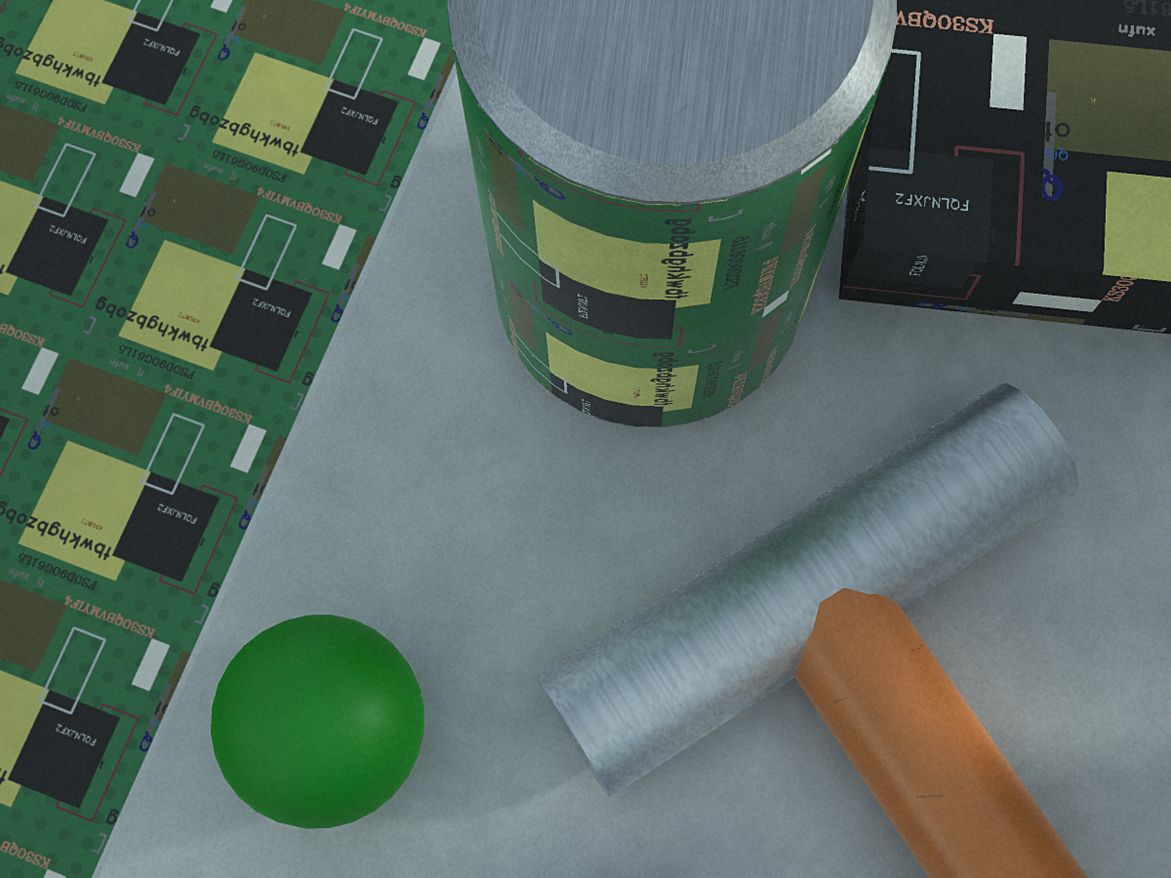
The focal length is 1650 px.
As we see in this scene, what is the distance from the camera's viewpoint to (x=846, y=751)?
0.314m

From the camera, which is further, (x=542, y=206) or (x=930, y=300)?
(x=930, y=300)

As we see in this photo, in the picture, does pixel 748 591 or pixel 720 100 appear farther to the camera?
pixel 748 591

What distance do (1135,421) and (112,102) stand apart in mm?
1172

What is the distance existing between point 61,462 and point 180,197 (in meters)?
0.237

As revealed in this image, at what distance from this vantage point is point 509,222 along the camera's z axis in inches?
10.62

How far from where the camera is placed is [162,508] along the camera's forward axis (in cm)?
127.1

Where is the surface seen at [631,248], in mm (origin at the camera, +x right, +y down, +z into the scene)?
(7, -29, 250)

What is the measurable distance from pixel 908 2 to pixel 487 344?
113 millimetres

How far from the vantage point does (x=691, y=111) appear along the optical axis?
0.232m

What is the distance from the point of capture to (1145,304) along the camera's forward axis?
0.336 metres

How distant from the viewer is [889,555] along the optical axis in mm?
312

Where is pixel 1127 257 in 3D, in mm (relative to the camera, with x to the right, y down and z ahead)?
(107, -36, 324)

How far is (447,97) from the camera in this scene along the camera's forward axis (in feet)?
1.207

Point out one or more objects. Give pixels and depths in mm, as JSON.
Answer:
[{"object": "can", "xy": [662, 183], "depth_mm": 231}]

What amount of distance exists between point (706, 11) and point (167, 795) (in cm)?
18.9

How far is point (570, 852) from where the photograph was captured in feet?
1.060

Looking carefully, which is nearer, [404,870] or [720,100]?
[720,100]
